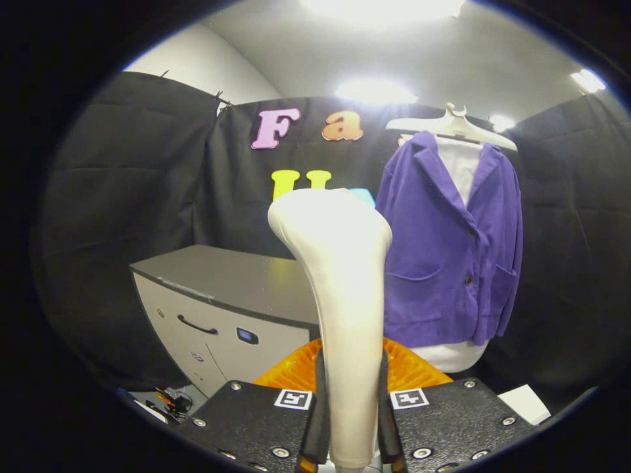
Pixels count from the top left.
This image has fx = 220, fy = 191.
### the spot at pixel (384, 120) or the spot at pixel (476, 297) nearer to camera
The spot at pixel (476, 297)

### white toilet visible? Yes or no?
No

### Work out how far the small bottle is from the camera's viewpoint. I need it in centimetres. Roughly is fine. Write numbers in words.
Not found

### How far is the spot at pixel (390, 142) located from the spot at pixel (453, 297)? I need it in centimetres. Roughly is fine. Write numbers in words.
Eighty-nine centimetres

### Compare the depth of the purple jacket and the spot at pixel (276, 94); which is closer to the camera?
The purple jacket

